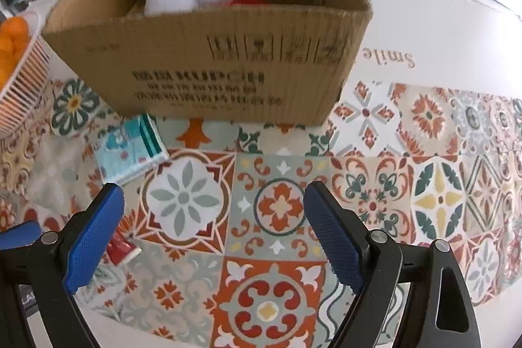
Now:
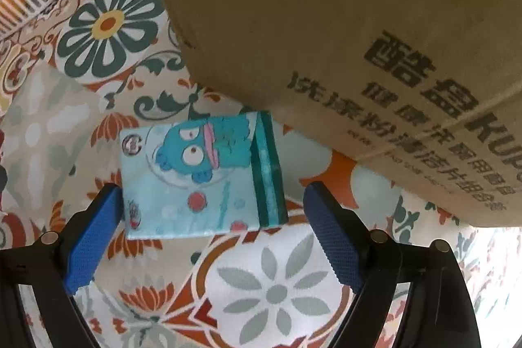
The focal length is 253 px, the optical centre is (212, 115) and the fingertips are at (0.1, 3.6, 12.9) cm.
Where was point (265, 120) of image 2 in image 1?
[144, 116]
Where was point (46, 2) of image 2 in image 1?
[35, 101]
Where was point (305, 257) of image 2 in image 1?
[190, 173]
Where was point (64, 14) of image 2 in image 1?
[48, 105]
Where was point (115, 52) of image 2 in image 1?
[82, 115]
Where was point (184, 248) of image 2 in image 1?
[133, 188]
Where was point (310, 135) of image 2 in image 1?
[175, 116]
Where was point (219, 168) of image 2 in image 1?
[129, 140]
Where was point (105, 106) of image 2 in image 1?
[85, 141]
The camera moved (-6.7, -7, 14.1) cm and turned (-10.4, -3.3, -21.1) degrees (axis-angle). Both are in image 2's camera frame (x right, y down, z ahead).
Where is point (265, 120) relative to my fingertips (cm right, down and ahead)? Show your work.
In image 1: (144, 116)
Lens distortion: small
Without the rotation = (144, 116) rotated by (10.4, 3.3, 21.1) degrees = (170, 49)
Shift in x = 170 - 265 = -95 px
Pixels from centre = 170 - 212 = -42 px
Depth = (focal length · move right - pixels from centre · move ahead) / shift = (253 · (-6.7) - (-42) · 14.1) / (-95) = (-1695.1 - (-592.2)) / (-95) = -1102.9 / (-95) = 11.6 cm
Right of the camera = (x - centre x) · depth / focal length = (265 - 212) · 11.6 / 253 = 2.4 cm
Down from the camera = (y - centre y) · depth / focal length = (120 - 115) · 11.6 / 253 = 0.2 cm
Offset = (right, down, depth) - fingertips = (2.4, 0.2, 11.6) - (0.1, 3.6, 12.9) = (2.3, -3.4, -1.3) cm
Between the fingers? no
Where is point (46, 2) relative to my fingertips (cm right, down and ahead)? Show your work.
In image 1: (35, 101)
Lens distortion: too large to triangulate
Estimated depth ≈ 18.7 cm
Right of the camera ≈ -16.0 cm
Down from the camera ≈ -10.9 cm
Offset = (right, down, depth) - fingertips = (-16.0, -10.9, 18.7) - (0.1, 3.6, 12.9) = (-16.1, -14.5, 5.8) cm
Between the fingers? no
